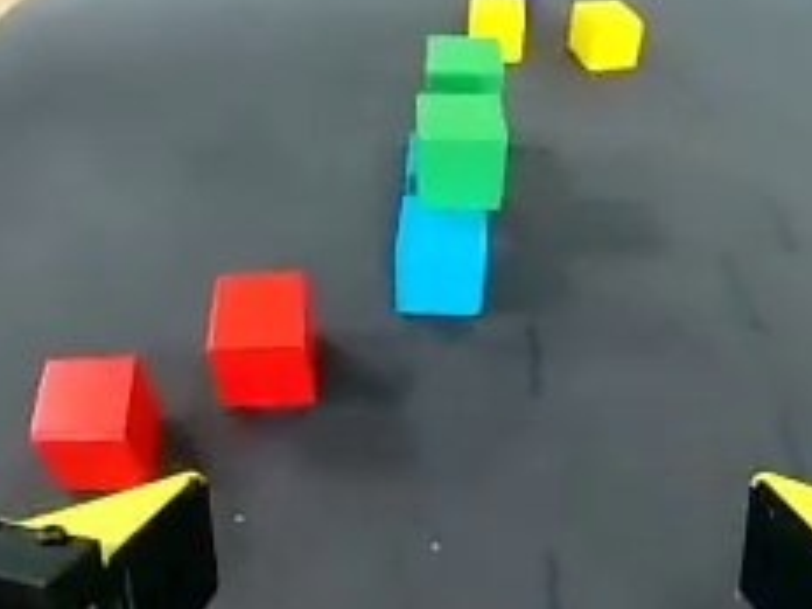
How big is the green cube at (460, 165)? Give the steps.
Actual size ≈ 3.9 cm
Opposite edges: (460, 96), (460, 208)
Size in pixels = 208 − 96 = 112 px
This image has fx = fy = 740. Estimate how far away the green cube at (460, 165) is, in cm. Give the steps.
Distance from the camera = focal length × actual size / size in pixels = 740 × 3.9 / 112 = 25.8 cm
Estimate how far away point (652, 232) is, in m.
0.303
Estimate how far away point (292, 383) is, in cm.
21.6
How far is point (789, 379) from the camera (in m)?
0.245
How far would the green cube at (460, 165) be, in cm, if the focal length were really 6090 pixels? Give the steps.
Distance from the camera = focal length × actual size / size in pixels = 6090 × 3.9 / 112 = 212.1 cm
